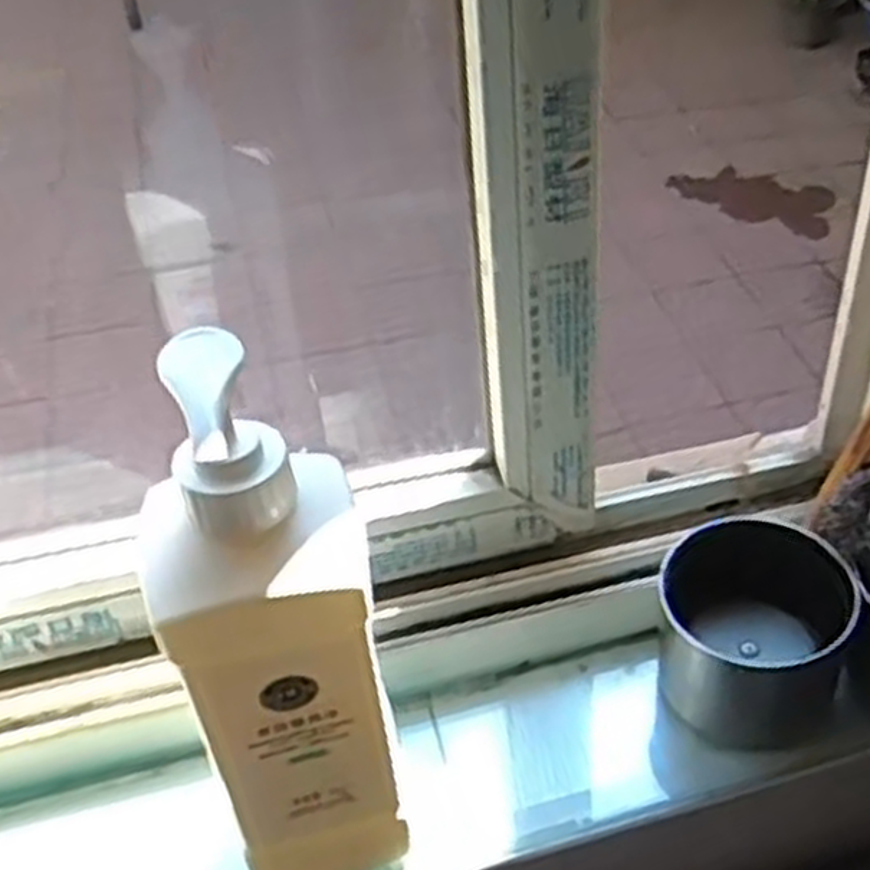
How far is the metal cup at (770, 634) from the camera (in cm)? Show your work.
Edges: (757, 516), (757, 750)
Real size ≈ 12.6 cm
Size in the image = 750 − 516 = 234 px
Focal length ≈ 1130 px
Depth = focal length × real size / size in the image = 1130 × 12.6 / 234 = 60.8 cm
